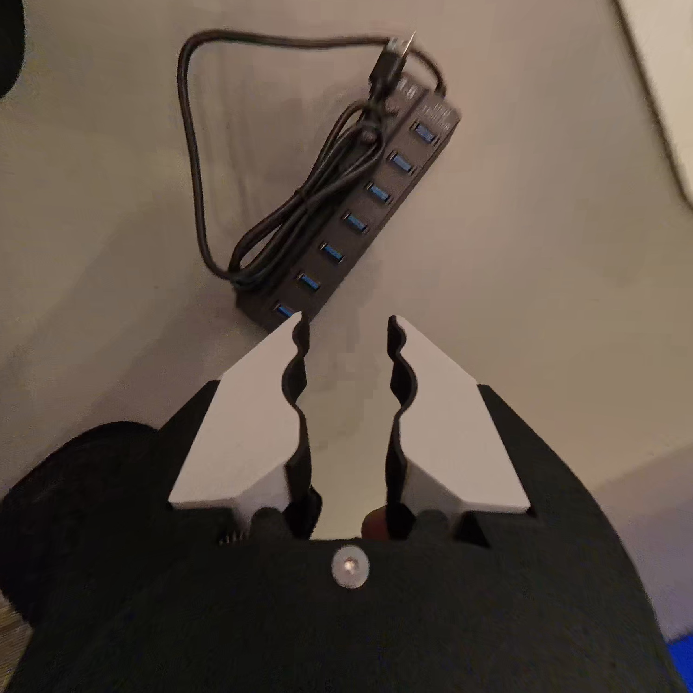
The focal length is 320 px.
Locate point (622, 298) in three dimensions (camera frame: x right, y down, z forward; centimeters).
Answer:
(18.7, -3.2, 21.3)

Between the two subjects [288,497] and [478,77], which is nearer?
[288,497]

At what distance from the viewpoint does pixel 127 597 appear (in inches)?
1.93

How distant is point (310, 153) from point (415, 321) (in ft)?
0.419

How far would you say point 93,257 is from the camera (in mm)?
201

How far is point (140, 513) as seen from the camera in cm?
6.0

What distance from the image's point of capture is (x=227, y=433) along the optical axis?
77 millimetres

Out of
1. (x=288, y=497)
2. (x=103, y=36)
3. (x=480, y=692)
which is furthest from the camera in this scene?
(x=103, y=36)

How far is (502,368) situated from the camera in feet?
0.692

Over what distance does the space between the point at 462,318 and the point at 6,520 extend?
297 millimetres

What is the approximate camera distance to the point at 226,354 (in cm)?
20.5

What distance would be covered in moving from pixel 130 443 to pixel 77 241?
0.130 meters

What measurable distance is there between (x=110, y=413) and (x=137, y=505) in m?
0.178

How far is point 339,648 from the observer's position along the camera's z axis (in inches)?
1.63

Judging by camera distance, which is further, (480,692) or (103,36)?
(103,36)

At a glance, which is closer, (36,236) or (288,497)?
(288,497)

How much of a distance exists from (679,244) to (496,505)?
0.879 feet

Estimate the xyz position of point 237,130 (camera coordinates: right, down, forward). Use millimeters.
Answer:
(-68, -137, 203)

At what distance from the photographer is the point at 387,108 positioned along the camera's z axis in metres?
0.185

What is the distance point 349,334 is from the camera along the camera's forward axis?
20.7cm

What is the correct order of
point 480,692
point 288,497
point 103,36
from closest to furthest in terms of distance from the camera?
point 480,692, point 288,497, point 103,36

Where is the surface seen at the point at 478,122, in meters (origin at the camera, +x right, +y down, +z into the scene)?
(0.087, -0.147, 0.209)

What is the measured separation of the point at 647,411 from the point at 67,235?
0.396 meters
